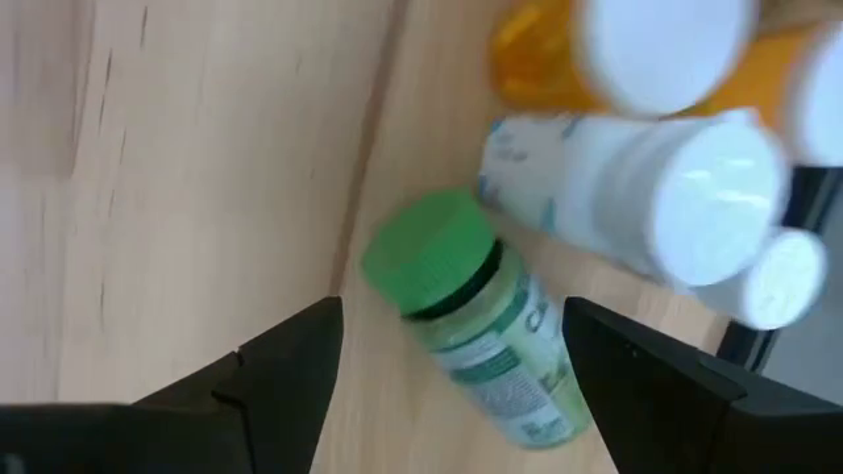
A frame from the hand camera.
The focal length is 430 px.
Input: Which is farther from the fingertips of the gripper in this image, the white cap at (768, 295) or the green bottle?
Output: The white cap.
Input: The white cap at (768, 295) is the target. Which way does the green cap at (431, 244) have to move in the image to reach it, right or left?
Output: Right.
